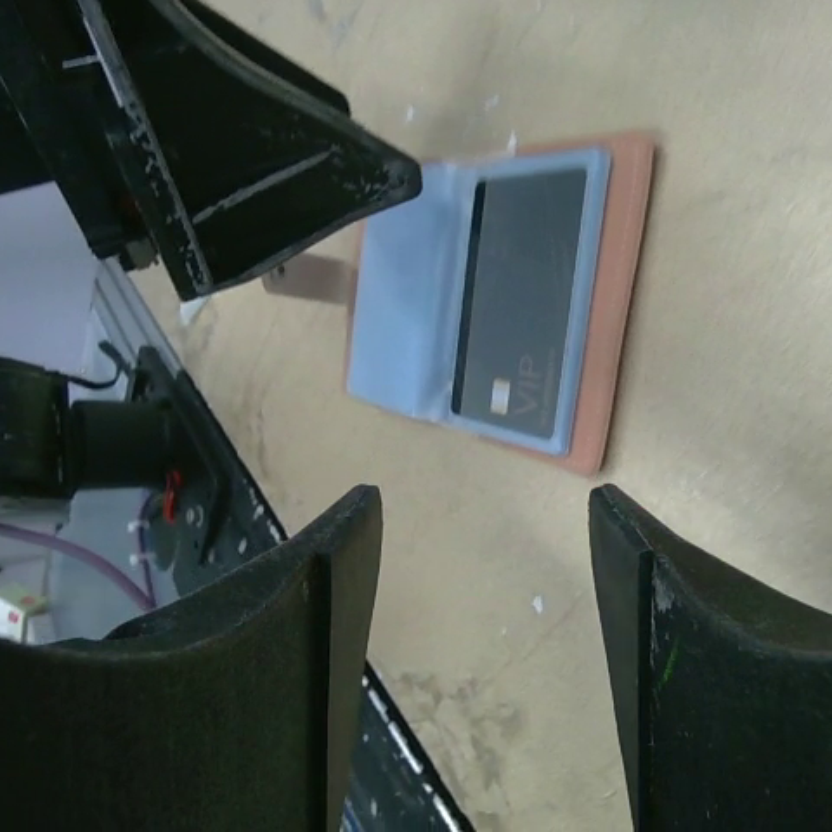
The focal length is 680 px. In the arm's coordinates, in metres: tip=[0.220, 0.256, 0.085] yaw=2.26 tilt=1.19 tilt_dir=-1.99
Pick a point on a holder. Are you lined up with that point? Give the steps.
Holder: pixel (403, 312)
Where the gripper would land if lowered straight down: (670, 493)
Offset right in the picture ≈ -0.117 m
Offset up in the picture ≈ 0.074 m
Picture right, in the arm's axes = (cos(yaw), sin(yaw)) = (cos(2.26), sin(2.26)) = (-0.636, 0.772)
Picture up, in the arm's axes = (-sin(yaw), cos(yaw)) = (-0.772, -0.636)
Move = offset right * picture right + offset up * picture up = -0.117 * (-0.636, 0.772) + 0.074 * (-0.772, -0.636) = (0.017, -0.137) m
Target = tip + move = (0.220, 0.256) + (0.017, -0.137) = (0.237, 0.119) m
Distance to move = sqrt(0.017^2 + (-0.137)^2) = 0.138 m
Lined up (within 0.02 m)? 0.138 >= 0.02, so no
